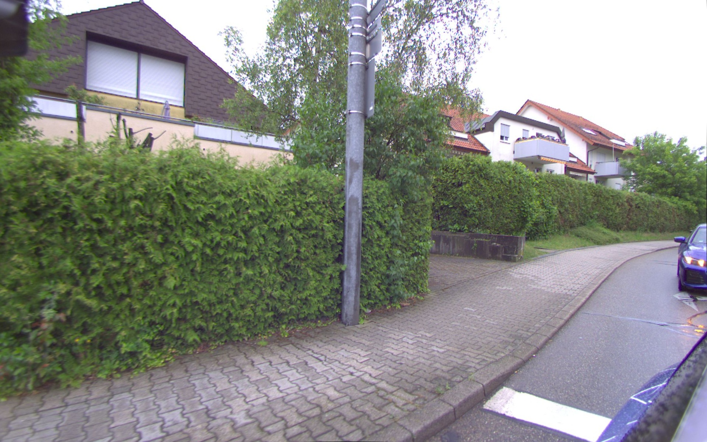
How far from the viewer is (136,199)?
330 cm

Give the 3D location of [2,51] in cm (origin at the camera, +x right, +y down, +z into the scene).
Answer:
(-189, -87, 200)

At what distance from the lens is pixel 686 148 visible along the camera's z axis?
31.3 meters

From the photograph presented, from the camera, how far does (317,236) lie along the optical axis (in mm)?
4757

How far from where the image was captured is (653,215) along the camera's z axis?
27542mm

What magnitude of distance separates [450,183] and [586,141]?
30.7m

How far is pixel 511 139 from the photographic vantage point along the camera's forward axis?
28529 mm

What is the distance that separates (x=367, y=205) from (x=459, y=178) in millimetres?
8689

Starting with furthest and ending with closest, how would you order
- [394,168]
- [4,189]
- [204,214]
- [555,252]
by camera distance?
[555,252]
[394,168]
[204,214]
[4,189]

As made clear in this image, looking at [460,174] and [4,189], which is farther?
[460,174]

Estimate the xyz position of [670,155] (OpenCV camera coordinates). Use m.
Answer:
(27.99, -5.10, 31.83)

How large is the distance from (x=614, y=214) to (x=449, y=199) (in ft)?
55.0

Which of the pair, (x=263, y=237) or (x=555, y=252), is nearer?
(x=263, y=237)

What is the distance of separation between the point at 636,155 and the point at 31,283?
168ft

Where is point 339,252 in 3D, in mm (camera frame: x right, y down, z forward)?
(-127, 470, 5009)

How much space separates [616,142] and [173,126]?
4239cm

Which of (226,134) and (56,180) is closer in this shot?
(56,180)

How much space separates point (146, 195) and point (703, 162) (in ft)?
139

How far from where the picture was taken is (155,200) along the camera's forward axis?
11.0ft

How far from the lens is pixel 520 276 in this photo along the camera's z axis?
852 centimetres

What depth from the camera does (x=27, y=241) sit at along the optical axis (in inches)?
114

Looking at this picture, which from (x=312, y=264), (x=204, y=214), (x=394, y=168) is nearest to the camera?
(x=204, y=214)

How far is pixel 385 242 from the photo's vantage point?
5543mm
